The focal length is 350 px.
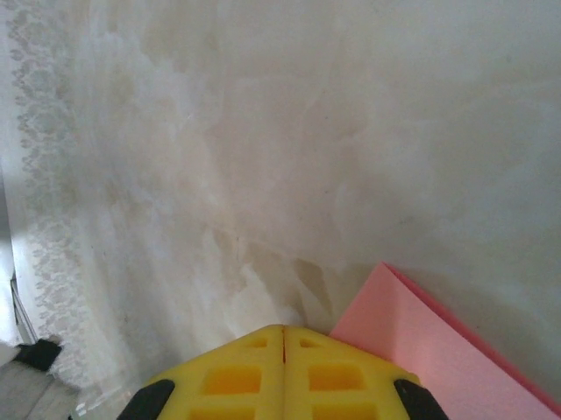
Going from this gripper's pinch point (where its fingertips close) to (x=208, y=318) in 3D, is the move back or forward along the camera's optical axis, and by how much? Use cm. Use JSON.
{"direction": "forward", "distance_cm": 3.4}

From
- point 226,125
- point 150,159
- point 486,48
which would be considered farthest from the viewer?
point 150,159

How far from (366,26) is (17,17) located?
0.52 meters

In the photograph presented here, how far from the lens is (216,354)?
74 millimetres

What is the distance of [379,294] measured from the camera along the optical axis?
74 millimetres

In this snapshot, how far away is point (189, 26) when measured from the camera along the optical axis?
4.30 inches

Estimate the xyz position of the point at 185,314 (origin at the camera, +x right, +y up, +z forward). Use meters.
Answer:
(-0.039, -0.041, 0.140)

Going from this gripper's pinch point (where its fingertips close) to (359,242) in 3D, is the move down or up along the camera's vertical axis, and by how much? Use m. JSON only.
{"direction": "up", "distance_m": 0.029}

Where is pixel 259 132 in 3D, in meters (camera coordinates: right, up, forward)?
(-0.006, 0.022, 0.094)

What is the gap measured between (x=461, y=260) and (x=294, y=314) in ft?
0.15

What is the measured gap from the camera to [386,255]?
72mm

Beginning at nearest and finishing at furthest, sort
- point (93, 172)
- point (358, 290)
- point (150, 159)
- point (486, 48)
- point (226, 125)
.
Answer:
point (486, 48), point (358, 290), point (226, 125), point (150, 159), point (93, 172)

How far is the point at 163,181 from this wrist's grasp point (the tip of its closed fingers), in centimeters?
7.9

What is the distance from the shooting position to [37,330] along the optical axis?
467 mm

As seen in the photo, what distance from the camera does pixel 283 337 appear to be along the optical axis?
8.2 centimetres

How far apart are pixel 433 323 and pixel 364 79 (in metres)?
0.05

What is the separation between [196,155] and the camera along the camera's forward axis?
11.7cm

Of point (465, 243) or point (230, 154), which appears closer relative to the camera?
point (465, 243)

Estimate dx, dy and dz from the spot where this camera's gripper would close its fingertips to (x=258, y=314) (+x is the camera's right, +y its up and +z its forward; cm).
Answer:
(-0.8, 0.4, 1.3)

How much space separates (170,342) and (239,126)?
0.11 meters

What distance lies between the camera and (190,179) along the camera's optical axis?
0.12 metres

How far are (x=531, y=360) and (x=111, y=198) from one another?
0.18 meters

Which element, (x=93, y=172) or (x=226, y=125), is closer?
(x=226, y=125)

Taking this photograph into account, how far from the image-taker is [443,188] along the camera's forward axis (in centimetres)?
6.2

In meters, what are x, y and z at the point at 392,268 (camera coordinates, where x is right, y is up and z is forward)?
(0.023, -0.011, 0.072)

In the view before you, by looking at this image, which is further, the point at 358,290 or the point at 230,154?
the point at 230,154

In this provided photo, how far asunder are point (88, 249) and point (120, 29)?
138mm
